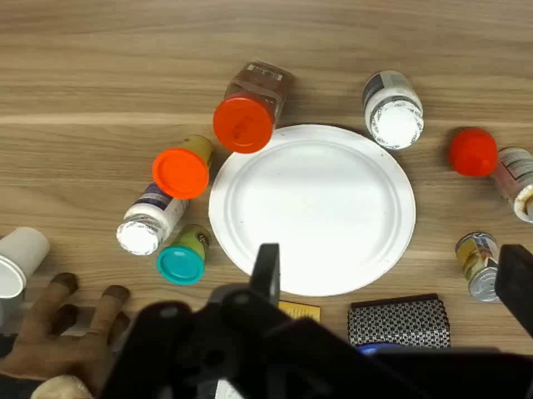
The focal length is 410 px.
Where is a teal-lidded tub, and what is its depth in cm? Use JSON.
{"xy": [184, 257], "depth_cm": 43.3}
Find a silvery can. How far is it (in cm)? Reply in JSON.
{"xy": [477, 262], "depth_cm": 41.6}
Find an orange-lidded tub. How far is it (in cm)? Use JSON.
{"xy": [182, 169], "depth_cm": 37.8}
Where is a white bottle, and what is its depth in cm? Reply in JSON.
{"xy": [154, 219], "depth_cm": 38.6}
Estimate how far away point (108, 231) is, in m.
0.488
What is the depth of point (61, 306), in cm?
54.9
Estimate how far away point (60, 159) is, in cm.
44.1
